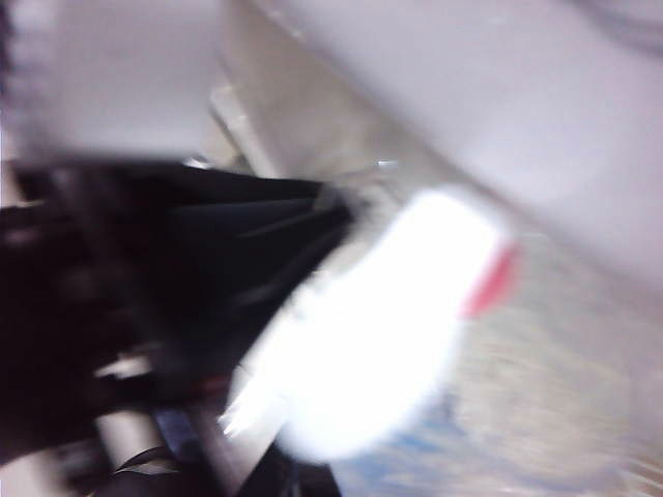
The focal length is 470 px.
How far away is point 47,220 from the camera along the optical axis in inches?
4.10

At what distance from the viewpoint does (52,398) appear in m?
0.093

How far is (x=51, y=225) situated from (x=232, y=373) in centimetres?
5.2

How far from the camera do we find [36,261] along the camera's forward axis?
3.91 inches

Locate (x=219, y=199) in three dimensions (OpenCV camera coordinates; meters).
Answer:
(-0.033, -0.013, 0.132)

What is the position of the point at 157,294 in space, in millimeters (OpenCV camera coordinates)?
(-40, 11, 105)

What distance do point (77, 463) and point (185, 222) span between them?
58 millimetres

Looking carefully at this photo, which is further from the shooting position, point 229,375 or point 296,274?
point 296,274

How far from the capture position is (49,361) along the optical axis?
9.3 cm

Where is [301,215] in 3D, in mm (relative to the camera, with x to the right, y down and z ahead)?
(-11, -10, 146)

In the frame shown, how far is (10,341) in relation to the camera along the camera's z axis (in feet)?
0.294

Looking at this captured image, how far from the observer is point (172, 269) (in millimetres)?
110

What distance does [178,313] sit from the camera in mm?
104

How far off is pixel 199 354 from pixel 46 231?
0.043m

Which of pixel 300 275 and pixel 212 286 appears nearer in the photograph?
pixel 212 286

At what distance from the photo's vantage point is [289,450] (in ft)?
0.284

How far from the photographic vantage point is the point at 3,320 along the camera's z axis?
0.296ft

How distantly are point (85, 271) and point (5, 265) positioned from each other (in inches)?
0.57

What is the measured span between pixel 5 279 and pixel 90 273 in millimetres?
15

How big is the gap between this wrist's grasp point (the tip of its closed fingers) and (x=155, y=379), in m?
0.032

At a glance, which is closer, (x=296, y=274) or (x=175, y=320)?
(x=175, y=320)

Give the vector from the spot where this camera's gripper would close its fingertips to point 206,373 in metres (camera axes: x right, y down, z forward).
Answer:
(-0.020, -0.009, 0.009)
